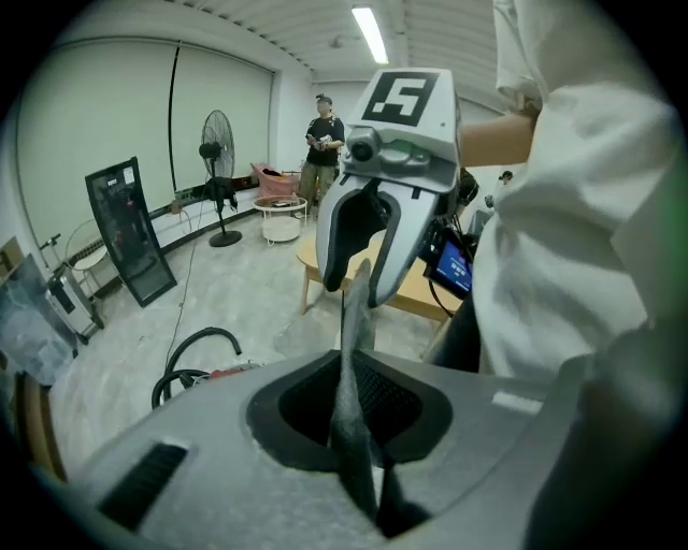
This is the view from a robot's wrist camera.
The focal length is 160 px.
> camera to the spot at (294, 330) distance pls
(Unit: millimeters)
About 970 millimeters.
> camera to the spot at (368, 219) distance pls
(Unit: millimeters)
About 168 millimeters.
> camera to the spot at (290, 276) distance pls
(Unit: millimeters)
About 1391 millimeters.
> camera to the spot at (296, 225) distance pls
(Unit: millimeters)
About 1890 millimeters.
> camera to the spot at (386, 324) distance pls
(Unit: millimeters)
About 1090 millimeters.
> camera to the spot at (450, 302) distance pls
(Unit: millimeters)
About 689 millimeters.
